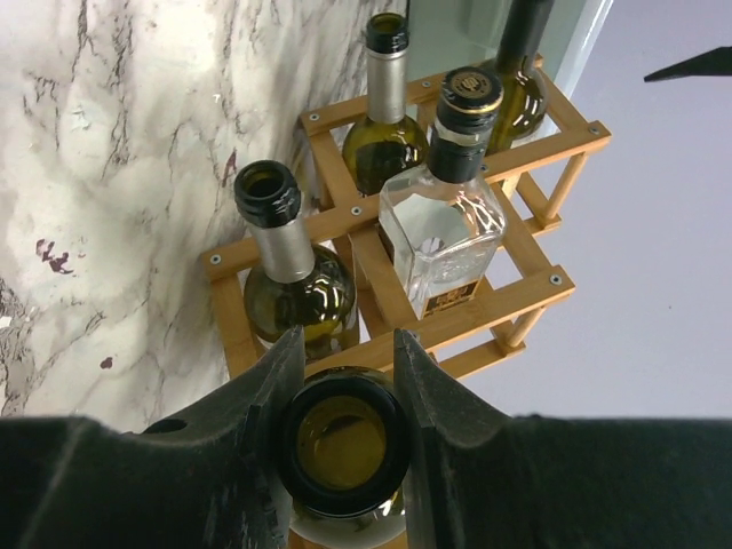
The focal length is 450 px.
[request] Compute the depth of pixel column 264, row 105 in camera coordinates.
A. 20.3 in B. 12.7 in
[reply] B. 12.7 in
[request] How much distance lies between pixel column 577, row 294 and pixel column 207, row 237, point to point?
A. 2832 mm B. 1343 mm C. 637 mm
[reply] C. 637 mm
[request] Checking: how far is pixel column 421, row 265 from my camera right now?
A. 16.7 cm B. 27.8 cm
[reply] B. 27.8 cm
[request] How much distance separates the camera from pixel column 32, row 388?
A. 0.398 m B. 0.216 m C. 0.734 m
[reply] B. 0.216 m
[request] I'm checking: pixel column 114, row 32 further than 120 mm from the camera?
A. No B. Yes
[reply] B. Yes
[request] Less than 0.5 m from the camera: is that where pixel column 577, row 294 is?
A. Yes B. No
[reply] B. No
